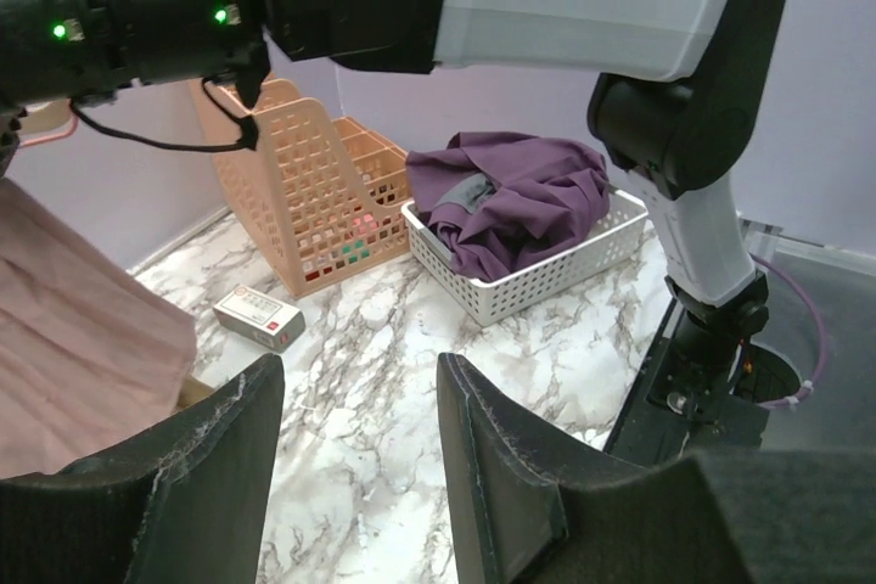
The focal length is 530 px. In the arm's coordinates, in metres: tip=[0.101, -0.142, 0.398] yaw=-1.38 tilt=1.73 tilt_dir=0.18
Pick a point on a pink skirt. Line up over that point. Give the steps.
Pink skirt: pixel (29, 353)
Going straight down, the gripper lands: below the image
Gap right in the image ≈ -0.176 m
Gap up in the image ≈ 0.079 m
Image right, in the arm's axes = (cos(yaw), sin(yaw)) = (cos(-1.38), sin(-1.38)) = (0.190, -0.982)
Image up, in the arm's axes = (-sin(yaw), cos(yaw)) = (0.982, 0.190)
Move = gap right × image right + gap up × image up = -0.176 × (0.190, -0.982) + 0.079 × (0.982, 0.190) = (0.044, 0.188) m
Goal = tip + move = (0.101, -0.142) + (0.044, 0.188) = (0.145, 0.046) m
Length of the move = √(0.044² + 0.188²) = 0.193 m
Already lined up (within 0.02 m)? 0.193 ≥ 0.02, so no
